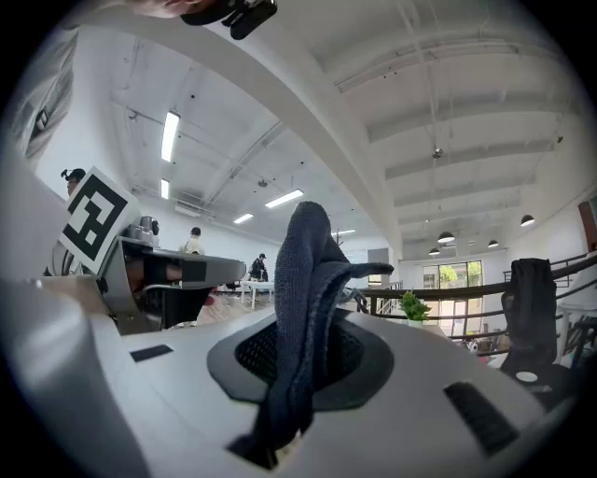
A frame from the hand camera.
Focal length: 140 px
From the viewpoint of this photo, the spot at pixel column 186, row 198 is 4.0 m away.
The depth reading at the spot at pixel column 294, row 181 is 3.7 m.
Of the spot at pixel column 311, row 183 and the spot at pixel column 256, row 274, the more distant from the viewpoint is the spot at pixel column 256, row 274.
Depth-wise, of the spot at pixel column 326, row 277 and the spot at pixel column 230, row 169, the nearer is the spot at pixel column 326, row 277.
